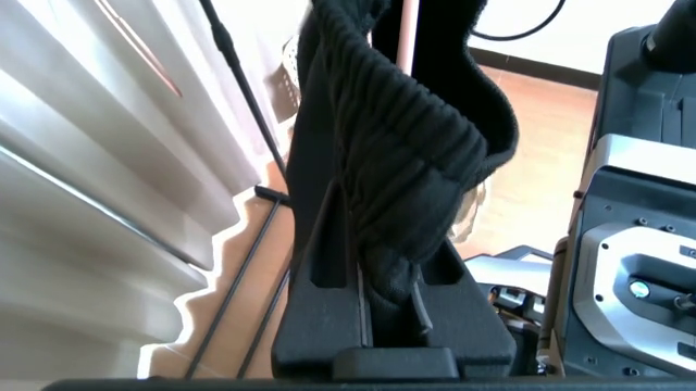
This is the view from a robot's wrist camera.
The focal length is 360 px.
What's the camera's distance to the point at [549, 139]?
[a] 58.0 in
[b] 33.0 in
a
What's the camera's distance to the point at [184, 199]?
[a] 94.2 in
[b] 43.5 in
b
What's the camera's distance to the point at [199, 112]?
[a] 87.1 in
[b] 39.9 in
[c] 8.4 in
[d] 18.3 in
b
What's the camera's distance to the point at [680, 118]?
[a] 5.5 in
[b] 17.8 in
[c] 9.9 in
b
